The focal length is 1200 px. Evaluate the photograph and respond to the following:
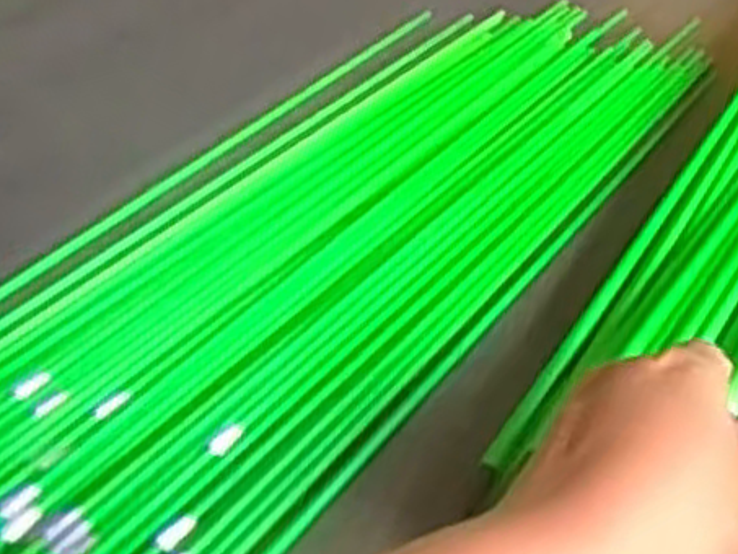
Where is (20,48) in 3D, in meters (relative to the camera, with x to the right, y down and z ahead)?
(-0.239, -0.164, 0.993)

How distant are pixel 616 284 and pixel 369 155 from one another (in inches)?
9.11

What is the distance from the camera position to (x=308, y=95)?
2.750ft

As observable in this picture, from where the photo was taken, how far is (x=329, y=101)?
2.696 ft

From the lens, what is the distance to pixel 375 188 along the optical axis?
70.4cm

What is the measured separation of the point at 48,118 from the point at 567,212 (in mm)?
391

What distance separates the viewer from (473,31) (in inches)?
34.81

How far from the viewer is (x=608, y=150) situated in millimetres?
709

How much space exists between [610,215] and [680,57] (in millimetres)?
212

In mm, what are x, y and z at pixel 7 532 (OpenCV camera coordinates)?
(-131, 98, 504)

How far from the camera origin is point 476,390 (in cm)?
54.1

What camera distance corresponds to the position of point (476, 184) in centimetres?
69.1

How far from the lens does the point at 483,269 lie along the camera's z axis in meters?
0.619

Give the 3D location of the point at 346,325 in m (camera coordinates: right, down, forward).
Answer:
(-0.008, 0.023, 0.594)

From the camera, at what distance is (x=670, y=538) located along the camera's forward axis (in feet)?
0.942

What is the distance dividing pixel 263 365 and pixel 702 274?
202mm
